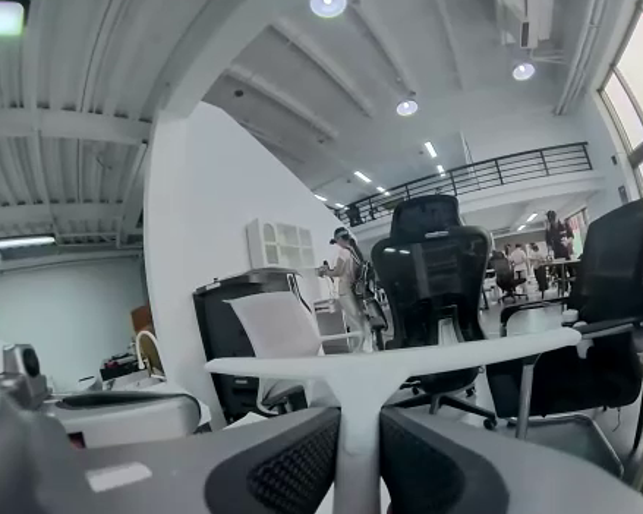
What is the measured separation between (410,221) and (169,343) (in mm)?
1472

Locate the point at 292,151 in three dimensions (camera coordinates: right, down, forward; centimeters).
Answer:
(-91.2, -312.4, 650.6)

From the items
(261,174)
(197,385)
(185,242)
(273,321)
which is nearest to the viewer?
(273,321)

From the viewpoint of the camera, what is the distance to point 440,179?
16.696 feet

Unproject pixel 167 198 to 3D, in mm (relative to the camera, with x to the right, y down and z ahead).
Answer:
(-1017, -412, 1371)

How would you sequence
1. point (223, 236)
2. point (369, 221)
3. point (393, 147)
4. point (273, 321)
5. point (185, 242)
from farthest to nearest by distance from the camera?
point (369, 221) → point (393, 147) → point (223, 236) → point (185, 242) → point (273, 321)

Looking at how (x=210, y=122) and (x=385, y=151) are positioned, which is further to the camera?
(x=385, y=151)

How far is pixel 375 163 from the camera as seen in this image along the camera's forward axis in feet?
19.45

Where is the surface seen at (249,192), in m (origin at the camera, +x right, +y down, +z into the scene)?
(-1.001, -0.905, 3.102)

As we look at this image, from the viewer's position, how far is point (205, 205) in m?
2.49

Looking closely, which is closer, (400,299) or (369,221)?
(400,299)

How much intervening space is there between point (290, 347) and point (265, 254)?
1.90 meters

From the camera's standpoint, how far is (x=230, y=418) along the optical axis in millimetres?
1228

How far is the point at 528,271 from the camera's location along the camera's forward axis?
3.40 meters

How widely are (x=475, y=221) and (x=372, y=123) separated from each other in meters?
3.69

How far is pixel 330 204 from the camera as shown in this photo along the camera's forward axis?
6.97 m

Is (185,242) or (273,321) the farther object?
(185,242)

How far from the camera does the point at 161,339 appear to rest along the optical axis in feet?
3.91

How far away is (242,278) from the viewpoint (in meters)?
1.24

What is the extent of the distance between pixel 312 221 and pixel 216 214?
6.097ft

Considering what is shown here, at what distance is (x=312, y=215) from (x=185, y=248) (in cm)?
292.4

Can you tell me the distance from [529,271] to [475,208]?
1.88 meters

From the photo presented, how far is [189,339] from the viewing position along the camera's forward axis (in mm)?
1273
